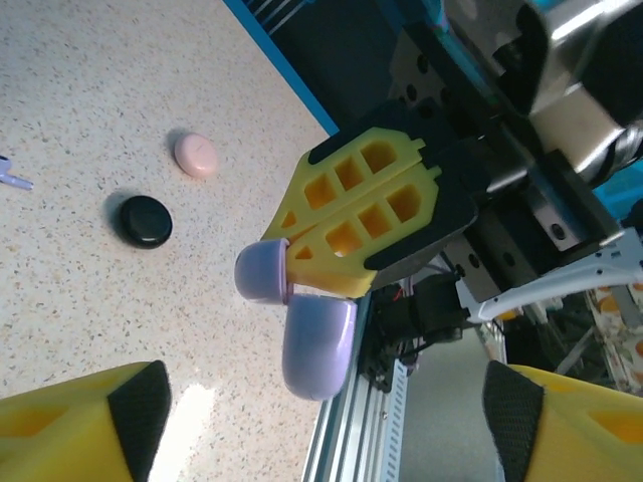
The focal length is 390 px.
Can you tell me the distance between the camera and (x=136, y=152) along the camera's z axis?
14.79 inches

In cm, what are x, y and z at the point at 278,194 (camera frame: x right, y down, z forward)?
(-5.7, -6.2, 52.4)

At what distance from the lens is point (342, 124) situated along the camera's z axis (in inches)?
29.16

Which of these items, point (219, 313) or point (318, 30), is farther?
point (318, 30)

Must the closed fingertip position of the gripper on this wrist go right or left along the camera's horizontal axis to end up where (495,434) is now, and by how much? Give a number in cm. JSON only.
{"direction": "right", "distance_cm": 3.9}

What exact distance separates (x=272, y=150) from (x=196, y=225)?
193 mm

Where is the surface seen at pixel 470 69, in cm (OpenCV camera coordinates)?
(5.2, -5.9, 13.5)

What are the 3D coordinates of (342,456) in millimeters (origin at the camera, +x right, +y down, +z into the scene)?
(24, 247, 444)

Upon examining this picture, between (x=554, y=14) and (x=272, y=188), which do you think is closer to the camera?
(x=554, y=14)

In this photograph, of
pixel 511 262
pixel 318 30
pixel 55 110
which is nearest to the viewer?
pixel 511 262

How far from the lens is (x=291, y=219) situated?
13.9 centimetres

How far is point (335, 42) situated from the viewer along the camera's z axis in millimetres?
648

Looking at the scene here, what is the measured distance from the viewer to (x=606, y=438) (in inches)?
2.48

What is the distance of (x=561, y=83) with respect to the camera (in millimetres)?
90

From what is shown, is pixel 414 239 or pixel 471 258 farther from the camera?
pixel 471 258

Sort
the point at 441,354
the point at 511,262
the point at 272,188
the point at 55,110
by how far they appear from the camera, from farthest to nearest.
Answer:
the point at 441,354 > the point at 272,188 > the point at 55,110 > the point at 511,262

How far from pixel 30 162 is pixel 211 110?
0.730 ft

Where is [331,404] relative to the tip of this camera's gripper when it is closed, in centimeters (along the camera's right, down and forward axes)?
(1.0, 15.9, 36.8)

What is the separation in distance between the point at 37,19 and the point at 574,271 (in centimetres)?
58.0

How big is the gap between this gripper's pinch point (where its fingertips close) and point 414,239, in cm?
5.4

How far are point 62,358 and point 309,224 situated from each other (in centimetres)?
24.1

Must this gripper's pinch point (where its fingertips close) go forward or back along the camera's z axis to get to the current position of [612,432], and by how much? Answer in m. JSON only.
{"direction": "back", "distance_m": 0.024}

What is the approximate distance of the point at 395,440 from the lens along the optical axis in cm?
53.2

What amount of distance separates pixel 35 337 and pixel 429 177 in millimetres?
281

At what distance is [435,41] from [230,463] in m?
0.35

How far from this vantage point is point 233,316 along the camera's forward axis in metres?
0.40

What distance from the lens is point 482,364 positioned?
2.911 feet
